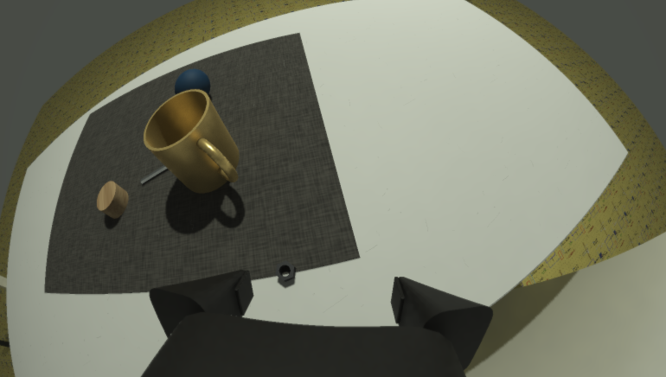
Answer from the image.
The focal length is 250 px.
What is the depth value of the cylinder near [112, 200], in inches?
Roughly 9.3 inches.
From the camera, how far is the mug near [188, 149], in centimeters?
The depth is 19.9 centimeters.
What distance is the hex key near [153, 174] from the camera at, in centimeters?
Around 27.3 centimeters.
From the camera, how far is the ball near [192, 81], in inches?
The depth is 11.4 inches.
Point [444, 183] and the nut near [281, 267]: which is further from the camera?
That's point [444, 183].
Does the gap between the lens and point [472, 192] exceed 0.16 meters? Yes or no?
yes
